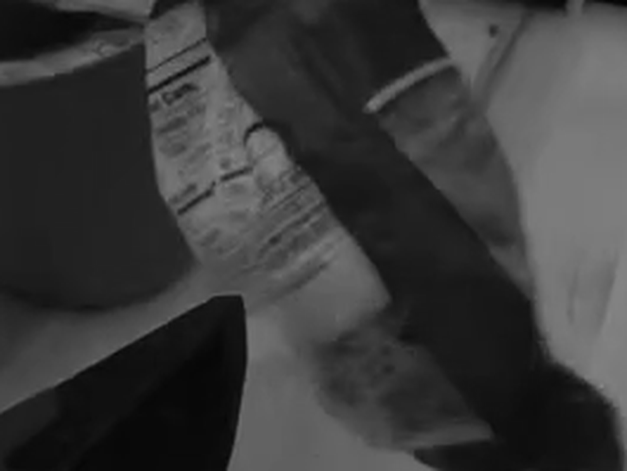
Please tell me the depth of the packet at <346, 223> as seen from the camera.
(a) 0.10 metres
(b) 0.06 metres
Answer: a
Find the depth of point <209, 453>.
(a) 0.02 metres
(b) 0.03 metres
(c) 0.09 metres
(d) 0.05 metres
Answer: c
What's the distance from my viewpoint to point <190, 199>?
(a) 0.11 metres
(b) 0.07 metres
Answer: a
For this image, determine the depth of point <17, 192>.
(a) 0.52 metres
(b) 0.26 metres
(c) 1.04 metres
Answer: b
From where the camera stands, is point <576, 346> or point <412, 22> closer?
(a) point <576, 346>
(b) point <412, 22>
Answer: b
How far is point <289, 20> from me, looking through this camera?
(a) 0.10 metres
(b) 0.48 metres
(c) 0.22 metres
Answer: a
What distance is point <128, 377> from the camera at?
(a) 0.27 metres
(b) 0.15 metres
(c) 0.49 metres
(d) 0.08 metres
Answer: d
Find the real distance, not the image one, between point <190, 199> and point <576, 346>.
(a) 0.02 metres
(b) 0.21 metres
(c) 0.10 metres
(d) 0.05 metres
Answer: b
